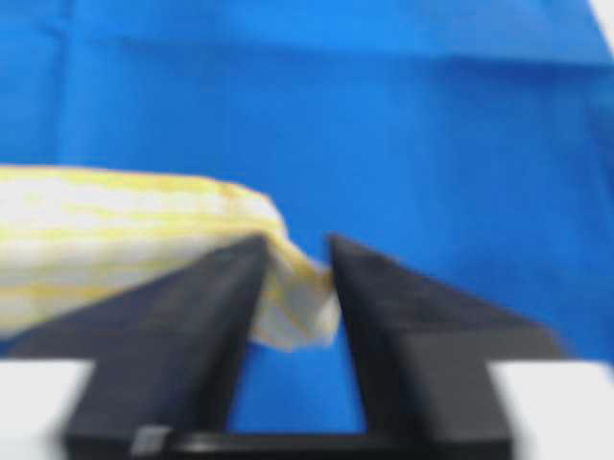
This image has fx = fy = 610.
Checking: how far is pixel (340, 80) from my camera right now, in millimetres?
310 millimetres
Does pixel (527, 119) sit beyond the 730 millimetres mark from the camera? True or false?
false
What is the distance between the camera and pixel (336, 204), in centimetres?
27.6 centimetres
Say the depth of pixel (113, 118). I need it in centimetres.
27.4 centimetres
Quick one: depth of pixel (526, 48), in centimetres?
35.1 centimetres
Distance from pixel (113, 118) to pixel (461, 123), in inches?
6.8 inches
